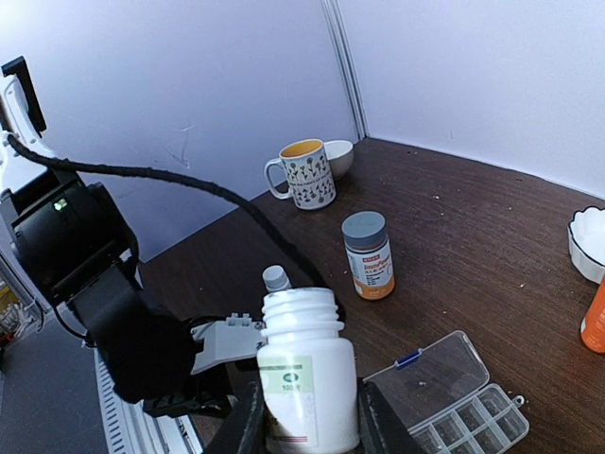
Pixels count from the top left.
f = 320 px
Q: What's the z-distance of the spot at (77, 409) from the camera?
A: 341 mm
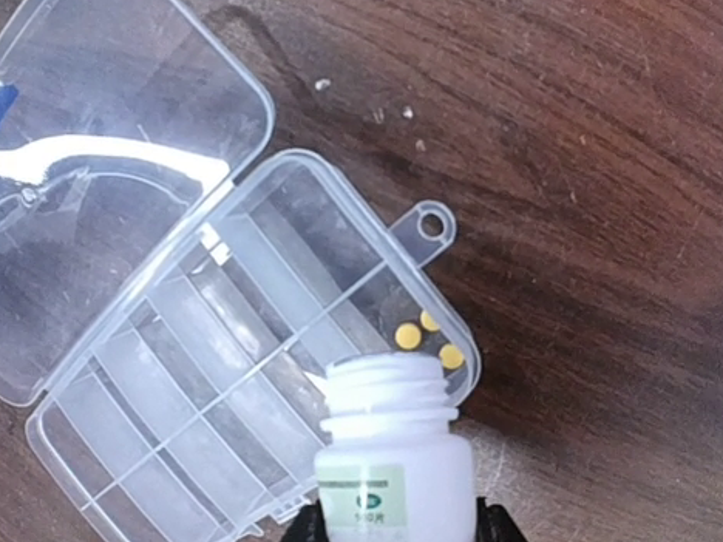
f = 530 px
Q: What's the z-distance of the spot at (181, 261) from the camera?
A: 133 mm
